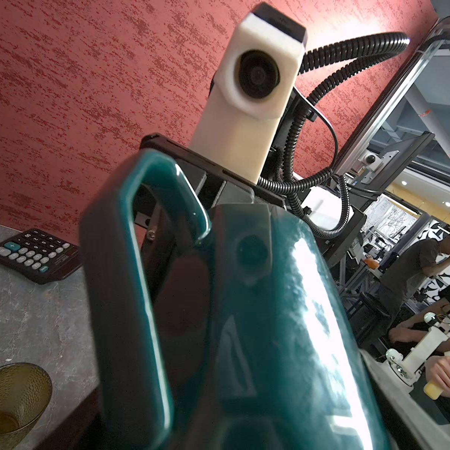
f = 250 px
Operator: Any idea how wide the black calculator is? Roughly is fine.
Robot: 6 inches
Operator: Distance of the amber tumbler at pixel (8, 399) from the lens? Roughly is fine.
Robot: 12 inches
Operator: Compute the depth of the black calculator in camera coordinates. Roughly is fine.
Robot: 20 inches
